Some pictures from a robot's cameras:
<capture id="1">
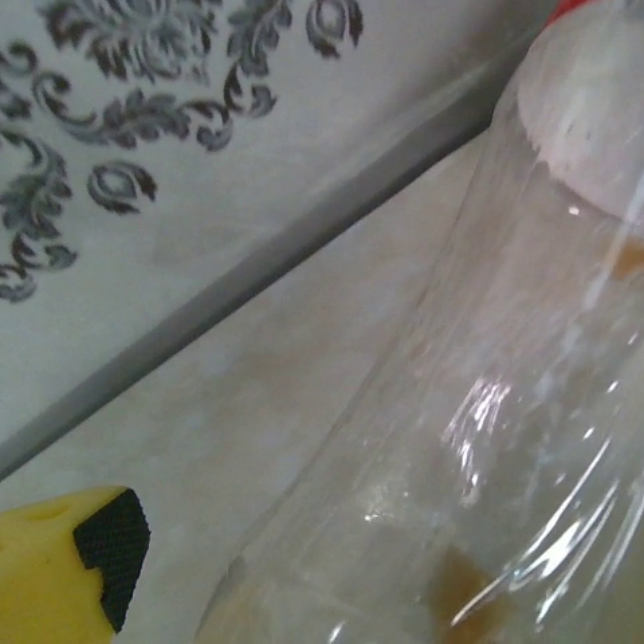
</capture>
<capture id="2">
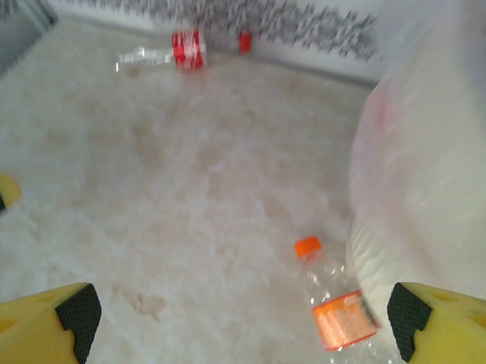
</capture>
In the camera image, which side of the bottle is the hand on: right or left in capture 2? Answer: Left.
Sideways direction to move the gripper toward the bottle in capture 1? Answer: Right.
